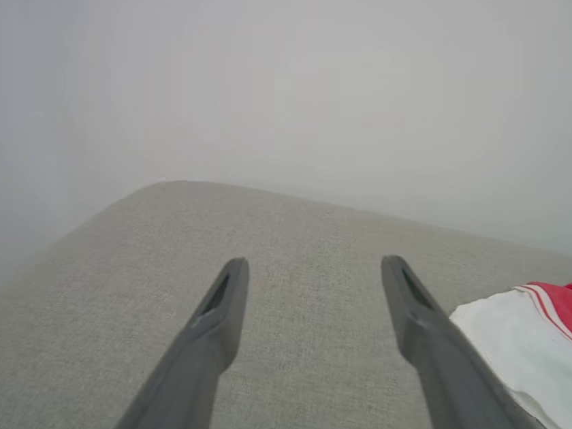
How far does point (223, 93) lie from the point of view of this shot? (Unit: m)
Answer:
Around 0.578m.
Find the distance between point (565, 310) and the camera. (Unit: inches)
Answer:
The camera is 10.8in from point (565, 310).
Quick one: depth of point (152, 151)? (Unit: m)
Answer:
Its depth is about 0.660m.
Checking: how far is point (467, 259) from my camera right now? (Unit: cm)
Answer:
35.7cm from the camera.
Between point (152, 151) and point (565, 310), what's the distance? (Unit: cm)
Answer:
About 66.9cm apart.
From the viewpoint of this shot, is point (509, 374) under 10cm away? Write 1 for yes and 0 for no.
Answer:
0
